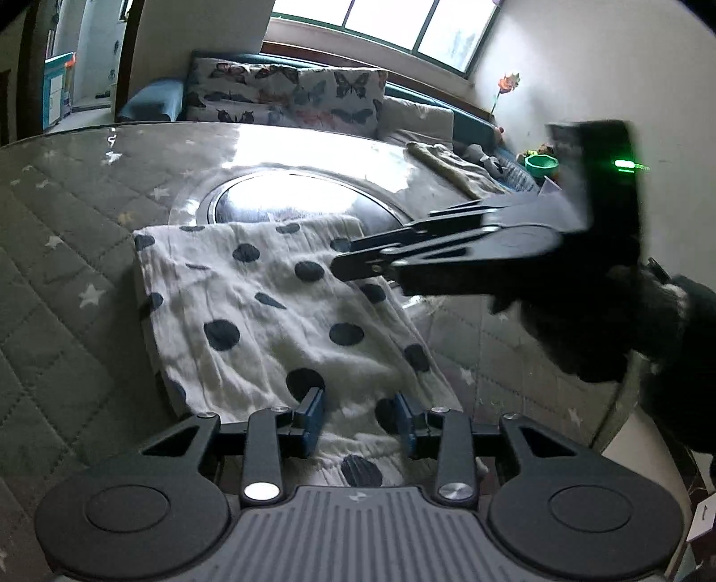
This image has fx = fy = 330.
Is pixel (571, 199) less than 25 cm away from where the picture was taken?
Yes
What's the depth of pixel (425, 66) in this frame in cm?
Its depth is about 228.1 cm.
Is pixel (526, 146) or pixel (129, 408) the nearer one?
Pixel (129, 408), it seems.
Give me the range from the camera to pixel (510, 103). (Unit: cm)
It's about 216.7 cm away.
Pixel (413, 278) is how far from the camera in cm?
16.8 cm from the camera.
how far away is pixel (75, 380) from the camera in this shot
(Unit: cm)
14.6 cm, roughly.
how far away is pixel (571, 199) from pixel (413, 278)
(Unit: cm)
The distance is about 11.1 cm.
